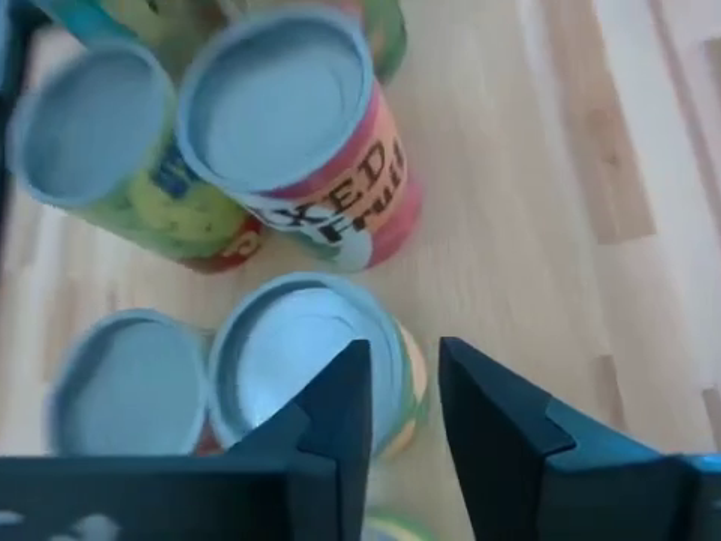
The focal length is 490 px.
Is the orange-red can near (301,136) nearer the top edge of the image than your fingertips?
Yes
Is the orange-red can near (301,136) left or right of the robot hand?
Left
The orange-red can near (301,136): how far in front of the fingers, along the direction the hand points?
Approx. 5 centimeters
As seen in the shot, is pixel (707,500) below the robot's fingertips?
Yes
